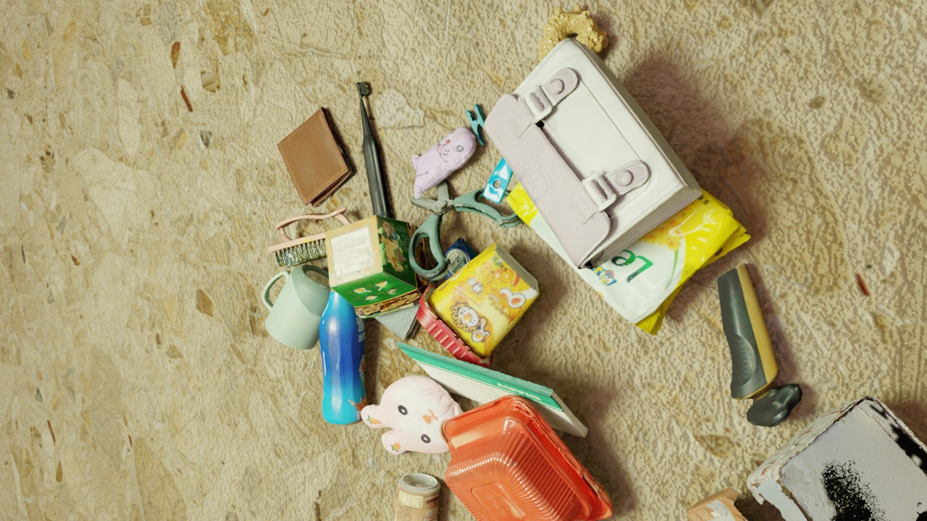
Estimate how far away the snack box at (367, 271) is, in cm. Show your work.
Edges: (363, 219), (381, 313)
Actual size across the line of sight ≈ 12.6 cm
Size in the image = √((381 − 363)² + (313 − 219)²) = 96 px
Focal length ≈ 660 px
Depth = focal length × actual size / size in the image = 660 × 12.6 / 96 = 86.6 cm
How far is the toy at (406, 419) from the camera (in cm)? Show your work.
Edges: (360, 412), (463, 412)
Actual size across the line of sight ≈ 14.0 cm
Size in the image = 463 − 360 = 103 px
Depth = focal length × actual size / size in the image = 660 × 14.0 / 103 = 89.7 cm
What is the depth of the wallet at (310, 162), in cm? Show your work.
Edges: (298, 126), (329, 195)
Actual size across the line of sight ≈ 11.6 cm
Size in the image = √((329 − 298)² + (195 − 126)²) = 76 px
Depth = focal length × actual size / size in the image = 660 × 11.6 / 76 = 100.7 cm
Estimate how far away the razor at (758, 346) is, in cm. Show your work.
Edges: (719, 276), (784, 421)
Actual size across the line of sight ≈ 16.4 cm
Size in the image = √((784 − 719)² + (421 − 276)²) = 159 px
Depth = focal length × actual size / size in the image = 660 × 16.4 / 159 = 68.1 cm
